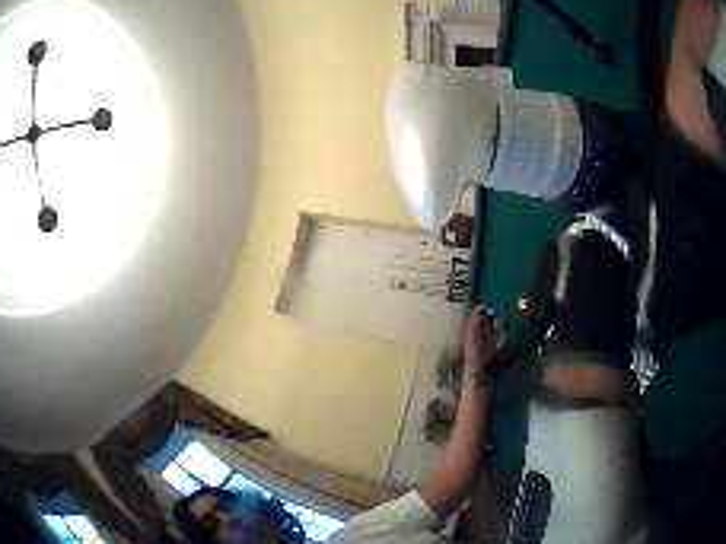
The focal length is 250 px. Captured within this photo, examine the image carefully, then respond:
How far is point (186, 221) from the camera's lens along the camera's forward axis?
8.903 ft

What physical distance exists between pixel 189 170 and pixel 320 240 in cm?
209.9

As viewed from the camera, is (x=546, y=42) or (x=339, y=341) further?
(x=339, y=341)

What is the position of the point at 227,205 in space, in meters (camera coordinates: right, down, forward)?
(-1.970, -0.911, 3.191)

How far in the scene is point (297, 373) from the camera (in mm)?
2826

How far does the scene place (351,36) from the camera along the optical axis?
2.082 meters

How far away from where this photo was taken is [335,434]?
239.5 centimetres

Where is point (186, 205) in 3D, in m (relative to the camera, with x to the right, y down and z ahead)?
(-2.278, -0.772, 2.645)

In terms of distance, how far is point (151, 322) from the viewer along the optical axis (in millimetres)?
2553

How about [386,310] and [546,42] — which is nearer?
[546,42]

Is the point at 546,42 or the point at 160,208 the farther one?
the point at 160,208

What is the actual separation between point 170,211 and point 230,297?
5.112 feet

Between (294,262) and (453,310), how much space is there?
2.288 metres

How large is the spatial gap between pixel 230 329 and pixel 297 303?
104.4cm

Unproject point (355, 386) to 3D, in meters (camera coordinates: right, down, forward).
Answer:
(-0.086, 1.284, 2.664)

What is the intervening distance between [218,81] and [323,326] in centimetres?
348.1

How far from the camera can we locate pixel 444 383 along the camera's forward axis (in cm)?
234.4

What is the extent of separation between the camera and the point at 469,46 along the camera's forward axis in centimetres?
186.5

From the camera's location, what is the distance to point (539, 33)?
1.165ft

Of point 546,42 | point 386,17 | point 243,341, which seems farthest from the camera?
point 243,341

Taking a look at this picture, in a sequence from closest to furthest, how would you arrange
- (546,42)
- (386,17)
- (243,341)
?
(546,42) → (386,17) → (243,341)

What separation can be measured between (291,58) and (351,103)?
44.00 inches

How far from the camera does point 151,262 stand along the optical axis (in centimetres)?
243.9
